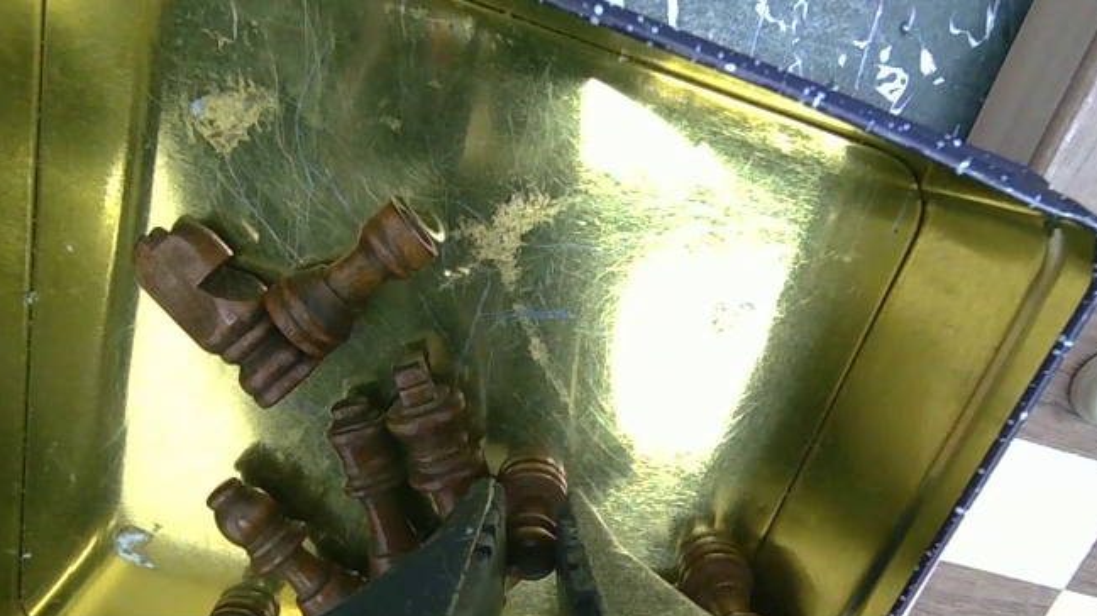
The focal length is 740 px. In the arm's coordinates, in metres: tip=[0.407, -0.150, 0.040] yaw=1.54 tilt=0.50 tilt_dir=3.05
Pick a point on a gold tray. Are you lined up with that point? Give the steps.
Gold tray: pixel (750, 303)
Going straight down, the gripper lands at: (528, 500)
Offset right in the image ≈ 0.046 m
Offset up in the image ≈ 0.036 m
Image right, in the arm's axes = (cos(yaw), sin(yaw)) = (cos(1.54), sin(1.54)) = (0.031, 1.000)
Image up, in the arm's axes = (-sin(yaw), cos(yaw)) = (-1.000, 0.031)
Move = offset right × image right + offset up × image up = 0.046 × (0.031, 1.000) + 0.036 × (-1.000, 0.031) = (-0.035, 0.047) m
New position = tip + move = (0.407, -0.150) + (-0.035, 0.047) = (0.372, -0.103) m
Distance to move = √((-0.035)² + 0.047²) = 0.059 m
Lined up (within 0.02 m)? 0.059 ≥ 0.02, so no
